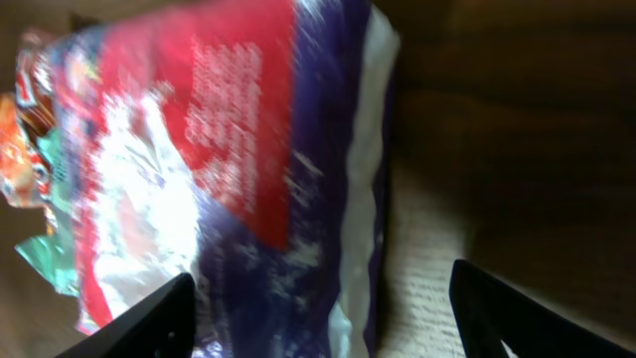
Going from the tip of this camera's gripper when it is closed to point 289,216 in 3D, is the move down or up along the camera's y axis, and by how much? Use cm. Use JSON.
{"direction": "up", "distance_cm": 2.6}

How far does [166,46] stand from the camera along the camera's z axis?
0.266 feet

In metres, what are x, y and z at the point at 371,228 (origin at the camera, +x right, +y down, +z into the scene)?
(0.017, 0.015, 0.099)

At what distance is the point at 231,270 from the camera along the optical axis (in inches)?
3.10

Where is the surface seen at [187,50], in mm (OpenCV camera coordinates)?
(-31, -31, 78)

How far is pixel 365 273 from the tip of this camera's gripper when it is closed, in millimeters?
17

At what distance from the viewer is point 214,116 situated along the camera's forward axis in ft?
0.244

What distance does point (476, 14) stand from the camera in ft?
0.311

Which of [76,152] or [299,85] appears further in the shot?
[76,152]

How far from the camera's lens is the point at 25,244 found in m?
0.177

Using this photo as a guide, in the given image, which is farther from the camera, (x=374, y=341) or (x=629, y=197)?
(x=374, y=341)

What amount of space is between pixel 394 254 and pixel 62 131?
0.421 ft

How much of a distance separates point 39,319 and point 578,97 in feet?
1.478

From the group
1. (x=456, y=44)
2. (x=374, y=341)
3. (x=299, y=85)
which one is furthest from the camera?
(x=374, y=341)

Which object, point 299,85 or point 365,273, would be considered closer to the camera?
point 299,85

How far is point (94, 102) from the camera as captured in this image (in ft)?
0.328

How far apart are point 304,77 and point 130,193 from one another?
2.48 inches

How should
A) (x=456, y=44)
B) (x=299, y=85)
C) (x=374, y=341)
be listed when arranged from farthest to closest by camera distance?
1. (x=374, y=341)
2. (x=456, y=44)
3. (x=299, y=85)

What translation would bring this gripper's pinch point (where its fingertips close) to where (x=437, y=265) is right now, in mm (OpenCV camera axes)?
(42, -5, 14)

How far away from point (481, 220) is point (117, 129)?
0.371 feet

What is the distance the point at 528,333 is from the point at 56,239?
0.215 m

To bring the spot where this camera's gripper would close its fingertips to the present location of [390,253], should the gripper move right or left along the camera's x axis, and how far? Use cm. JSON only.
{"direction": "right", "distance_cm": 2.8}

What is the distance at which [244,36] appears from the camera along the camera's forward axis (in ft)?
0.232

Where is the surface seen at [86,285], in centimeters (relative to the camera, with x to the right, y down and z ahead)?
(-8.4, 4.0, 11.7)

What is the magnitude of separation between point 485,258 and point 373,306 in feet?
0.132

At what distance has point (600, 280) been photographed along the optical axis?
3.40 inches

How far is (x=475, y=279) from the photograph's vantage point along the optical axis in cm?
8.5
